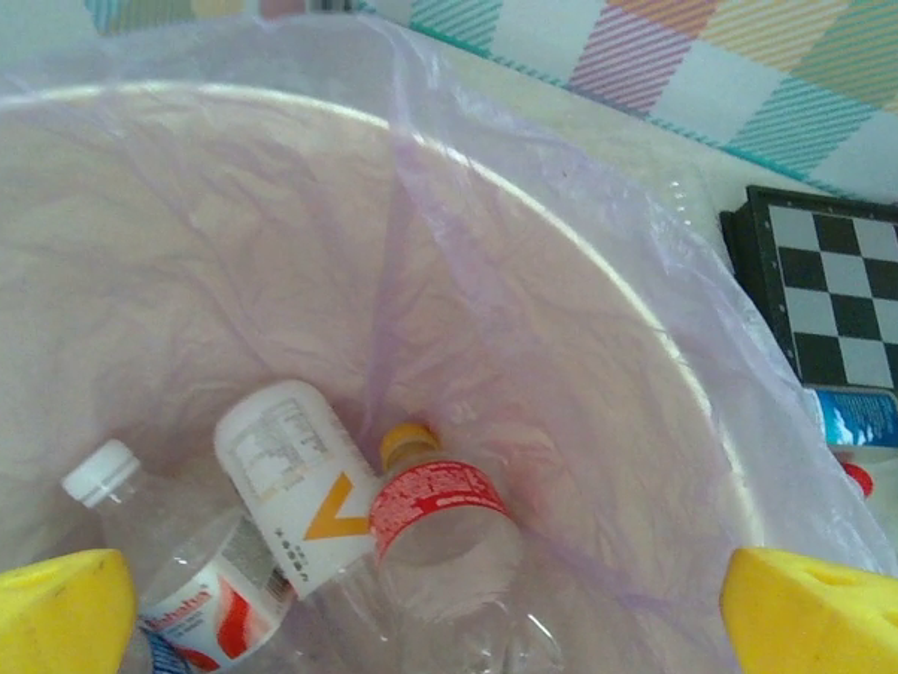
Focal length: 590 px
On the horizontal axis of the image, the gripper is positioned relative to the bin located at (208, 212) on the right.
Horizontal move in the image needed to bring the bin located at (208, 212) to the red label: right.
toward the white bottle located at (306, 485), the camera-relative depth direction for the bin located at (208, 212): farther
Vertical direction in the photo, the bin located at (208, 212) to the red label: down.
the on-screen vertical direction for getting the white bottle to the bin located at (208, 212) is up
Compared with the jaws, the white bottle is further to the left in the image.
